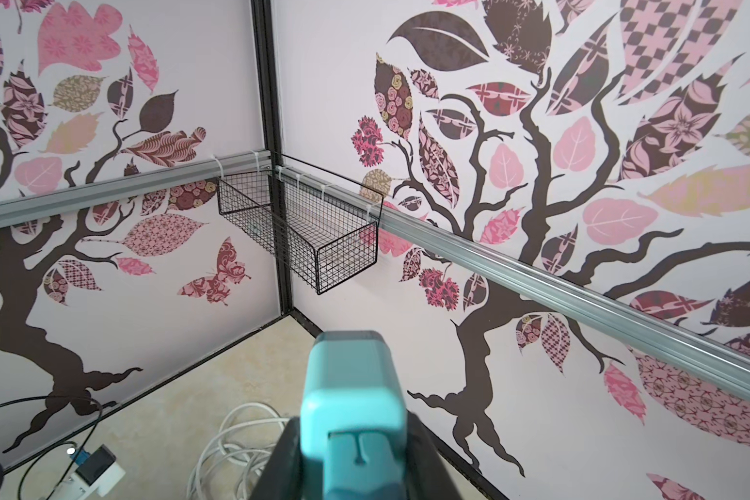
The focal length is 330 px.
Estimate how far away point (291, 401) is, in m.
0.75
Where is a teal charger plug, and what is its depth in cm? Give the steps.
Location: (352, 419)
Endpoints: (300, 441), (406, 441)
Apparent span = 406 - 300 = 106 px
Real span ≈ 2.5 cm
Distance = focal length * real span / apparent span = 330 * 2.5 / 106 = 7.8 cm
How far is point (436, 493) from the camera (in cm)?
6.2
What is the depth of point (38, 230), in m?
0.57
